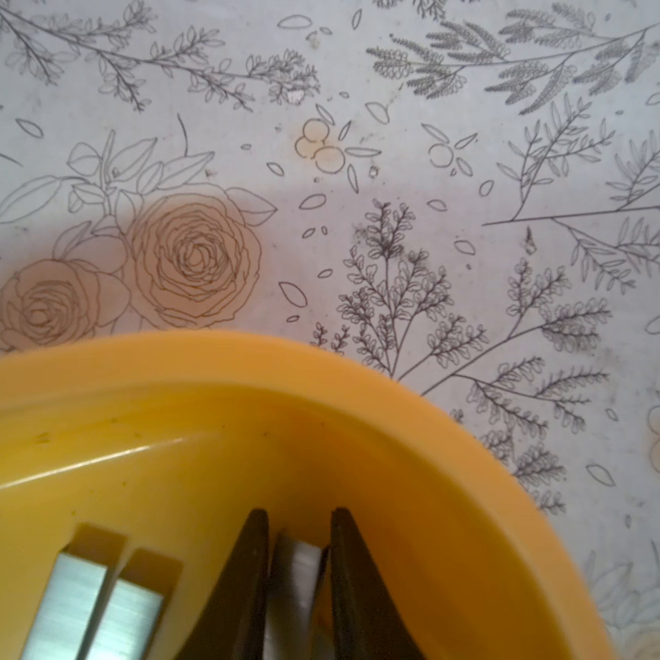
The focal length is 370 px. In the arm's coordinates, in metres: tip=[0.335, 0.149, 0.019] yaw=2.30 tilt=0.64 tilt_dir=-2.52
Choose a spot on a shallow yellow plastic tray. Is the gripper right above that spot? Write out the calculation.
Shallow yellow plastic tray: pixel (139, 436)
Spot straight below the gripper: (296, 532)
Gap right in the picture ≈ -0.040 m
Gap up in the picture ≈ 0.023 m
Picture right, in the arm's axes = (cos(yaw), sin(yaw)) = (cos(2.30), sin(2.30)) = (-0.666, 0.746)
Picture up, in the arm's axes = (-sin(yaw), cos(yaw)) = (-0.746, -0.666)
Move = gap right · picture right + gap up · picture up = -0.040 · (-0.666, 0.746) + 0.023 · (-0.746, -0.666) = (0.009, -0.045) m
Target = tip + move = (0.335, 0.149) + (0.009, -0.045) = (0.344, 0.104) m
Length of the move = √(0.009² + (-0.045)²) = 0.046 m
Lined up (within 0.02 m)? 0.046 ≥ 0.02, so no
